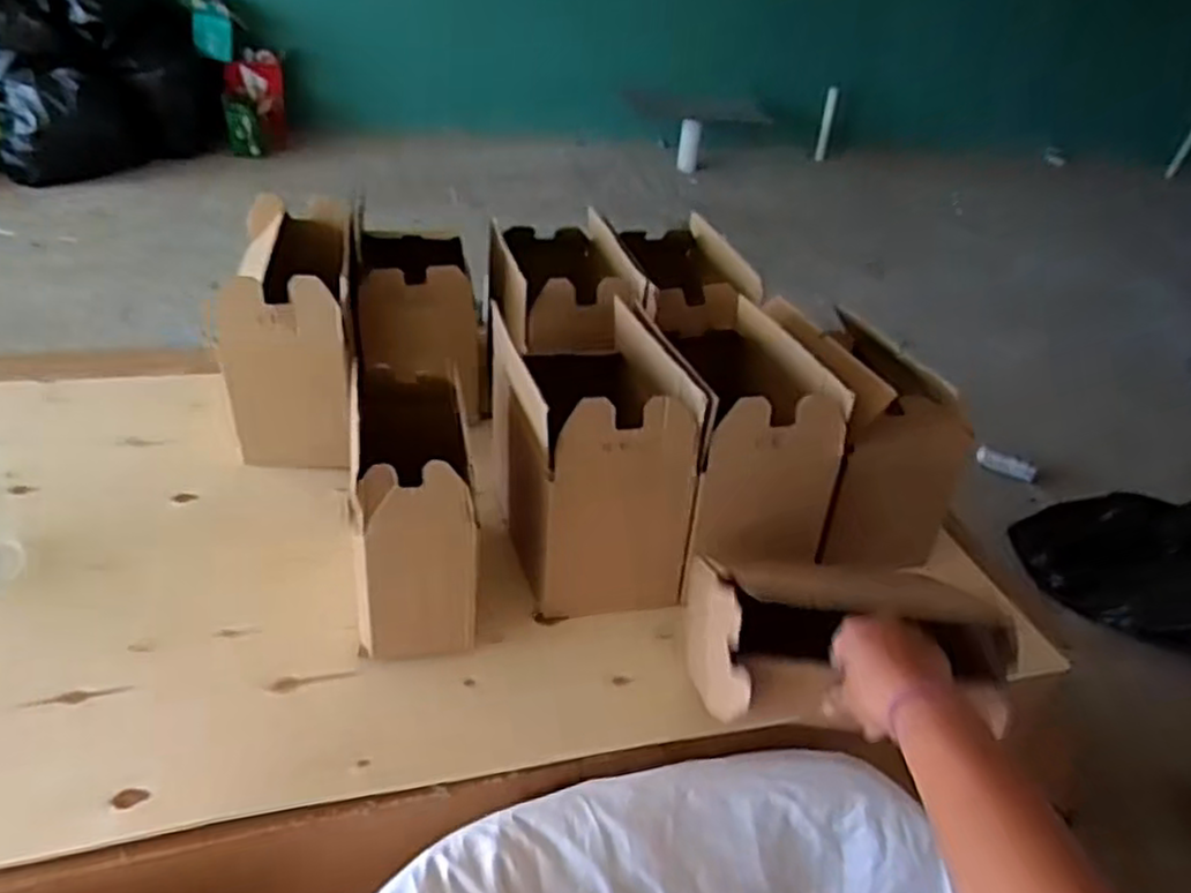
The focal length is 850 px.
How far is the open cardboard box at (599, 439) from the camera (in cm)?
81.6
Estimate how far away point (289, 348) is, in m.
0.89
